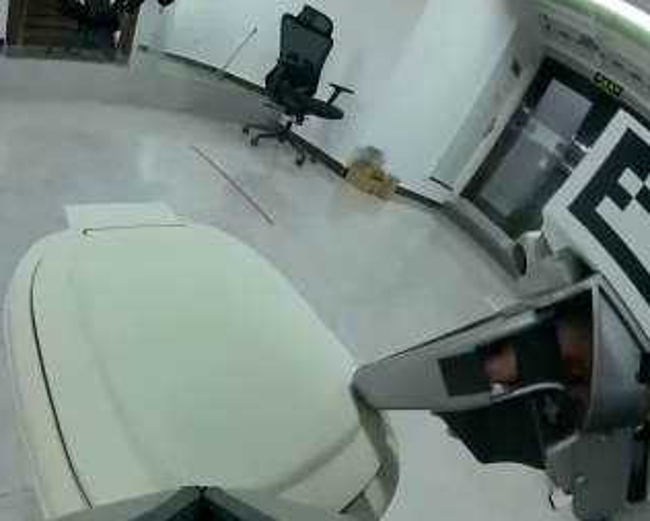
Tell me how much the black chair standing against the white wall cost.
I can't tell the chair's price from a photo.

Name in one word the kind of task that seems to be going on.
Manipulation

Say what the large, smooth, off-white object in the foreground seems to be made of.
Probably hard plastic

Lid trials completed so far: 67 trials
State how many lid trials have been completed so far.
67 lid trials have been completed so far.

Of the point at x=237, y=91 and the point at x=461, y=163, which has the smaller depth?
The point at x=237, y=91 is closer.

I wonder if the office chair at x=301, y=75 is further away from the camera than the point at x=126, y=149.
Yes

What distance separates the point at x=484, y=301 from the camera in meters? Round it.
Roughly 2.3m from the viewpoint.

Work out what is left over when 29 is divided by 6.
A remainder of 5

